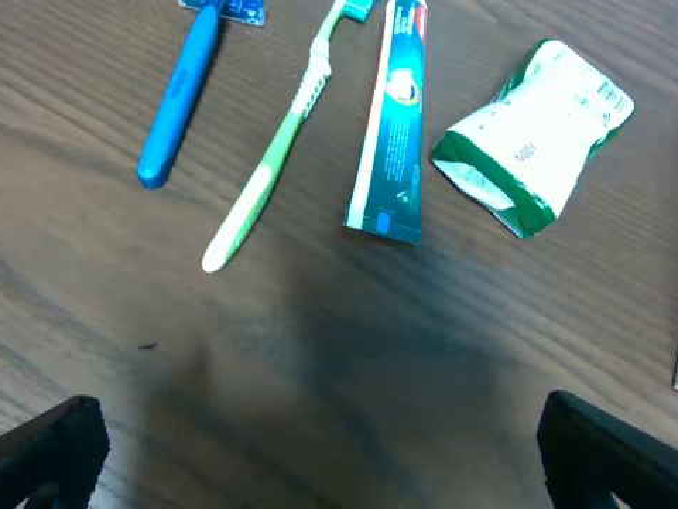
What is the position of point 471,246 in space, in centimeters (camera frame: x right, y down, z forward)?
(5.7, -0.3, 20.3)

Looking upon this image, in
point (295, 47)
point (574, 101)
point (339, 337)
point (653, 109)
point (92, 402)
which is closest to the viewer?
point (92, 402)

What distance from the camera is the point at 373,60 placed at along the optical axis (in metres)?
0.235

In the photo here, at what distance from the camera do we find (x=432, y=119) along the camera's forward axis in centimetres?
22.7

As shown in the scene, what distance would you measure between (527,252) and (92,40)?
0.731 ft

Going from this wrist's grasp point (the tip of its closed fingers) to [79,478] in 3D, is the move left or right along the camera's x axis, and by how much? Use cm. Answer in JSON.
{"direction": "left", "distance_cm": 4.2}

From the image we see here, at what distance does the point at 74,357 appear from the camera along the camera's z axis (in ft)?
0.510

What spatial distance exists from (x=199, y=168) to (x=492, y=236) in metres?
0.131

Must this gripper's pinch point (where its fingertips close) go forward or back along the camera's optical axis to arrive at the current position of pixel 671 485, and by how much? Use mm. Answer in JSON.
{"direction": "back", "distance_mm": 31}

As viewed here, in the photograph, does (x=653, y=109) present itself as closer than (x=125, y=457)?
No

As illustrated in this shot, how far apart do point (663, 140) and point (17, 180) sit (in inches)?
12.22

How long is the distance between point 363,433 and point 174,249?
0.100 metres

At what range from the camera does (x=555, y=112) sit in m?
0.199

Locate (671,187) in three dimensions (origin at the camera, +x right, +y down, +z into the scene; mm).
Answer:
(166, -34, 238)

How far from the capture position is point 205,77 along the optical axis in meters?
0.212

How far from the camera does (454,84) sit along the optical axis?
23.9 cm

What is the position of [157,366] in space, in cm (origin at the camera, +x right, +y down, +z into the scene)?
(-6.5, 4.0, 16.0)

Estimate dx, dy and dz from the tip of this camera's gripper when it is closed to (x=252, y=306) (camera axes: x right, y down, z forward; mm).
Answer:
(-27, -14, 80)

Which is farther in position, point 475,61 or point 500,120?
point 475,61

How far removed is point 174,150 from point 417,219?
0.106 m

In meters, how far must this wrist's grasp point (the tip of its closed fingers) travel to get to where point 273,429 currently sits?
0.072

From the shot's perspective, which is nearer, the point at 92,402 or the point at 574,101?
the point at 92,402

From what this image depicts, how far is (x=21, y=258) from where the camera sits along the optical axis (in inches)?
6.48

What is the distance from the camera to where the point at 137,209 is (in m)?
0.180

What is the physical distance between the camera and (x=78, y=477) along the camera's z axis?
83 millimetres

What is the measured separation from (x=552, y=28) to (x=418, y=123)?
0.428 feet

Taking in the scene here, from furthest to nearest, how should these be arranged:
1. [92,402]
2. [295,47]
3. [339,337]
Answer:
[295,47]
[339,337]
[92,402]
